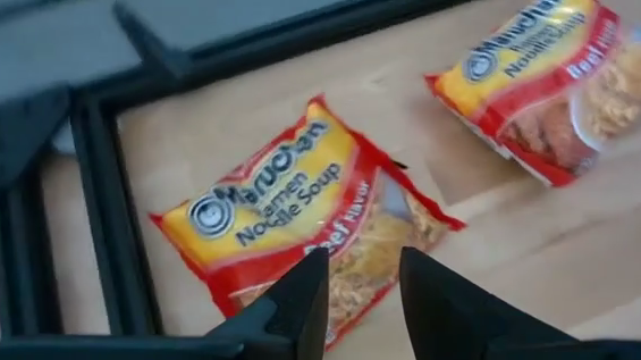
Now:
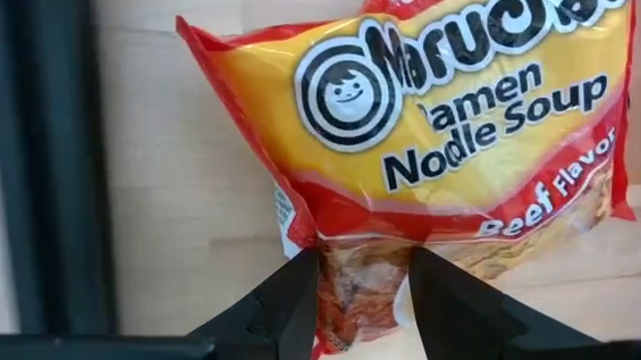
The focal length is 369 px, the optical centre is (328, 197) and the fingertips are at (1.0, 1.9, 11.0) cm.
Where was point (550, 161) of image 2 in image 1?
[338, 208]
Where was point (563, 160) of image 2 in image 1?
[345, 205]
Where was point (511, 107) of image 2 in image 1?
[299, 193]
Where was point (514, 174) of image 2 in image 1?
[318, 221]
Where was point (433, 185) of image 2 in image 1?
[266, 238]
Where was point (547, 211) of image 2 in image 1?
[346, 233]
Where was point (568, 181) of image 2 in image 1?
[354, 214]
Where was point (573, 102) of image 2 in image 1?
[329, 179]
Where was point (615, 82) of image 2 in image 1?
[343, 162]
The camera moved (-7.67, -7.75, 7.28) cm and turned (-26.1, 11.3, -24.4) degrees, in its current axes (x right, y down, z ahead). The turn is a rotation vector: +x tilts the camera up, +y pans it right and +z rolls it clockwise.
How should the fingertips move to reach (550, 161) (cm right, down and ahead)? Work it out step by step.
In image 1: (338, 208)
Lens distortion: small
Without the rotation = (338, 208) rotated by (26.1, -11.3, 24.4) degrees = (296, 21)
Disparity in x = 296 - 550 = -254 px
Pixels from centre = 296 - 328 = -32 px
Depth = (focal length * move right - pixels from centre * move ahead) / disparity = (369 * (-7.67) - (-32) * 7.28) / (-254) = (-2830.23 - (-232.96)) / (-254) = -2597.27 / (-254) = 10.2 cm
Right of the camera = (x - centre x) * depth / focal length = (550 - 328) * 10.2 / 369 = 6.1 cm
Down from the camera = (y - centre y) * depth / focal length = (161 - 197) * 10.2 / 369 = -1.0 cm
Offset = (right, down, depth) - fingertips = (6.1, -1.0, 10.2) - (1.0, 1.9, 11.0) = (5.1, -2.9, -0.8) cm
Would the fingertips close on that exact spot? no
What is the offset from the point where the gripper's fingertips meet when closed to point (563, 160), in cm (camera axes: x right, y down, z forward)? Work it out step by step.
In image 1: (345, 205)
Lens distortion: small
Without the rotation = (345, 205) rotated by (26.1, -11.3, 24.4) degrees = (304, 21)
Disparity in x = 304 - 563 = -259 px
Pixels from centre = 304 - 328 = -24 px
Depth = (focal length * move right - pixels from centre * move ahead) / disparity = (369 * (-7.67) - (-24) * 7.28) / (-259) = (-2830.23 - (-174.72)) / (-259) = -2655.51 / (-259) = 10.3 cm
Right of the camera = (x - centre x) * depth / focal length = (563 - 328) * 10.3 / 369 = 6.6 cm
Down from the camera = (y - centre y) * depth / focal length = (160 - 197) * 10.3 / 369 = -1.0 cm
Offset = (right, down, depth) - fingertips = (6.6, -1.0, 10.3) - (1.0, 1.9, 11.0) = (5.6, -2.9, -0.7) cm
Would the fingertips close on that exact spot? no
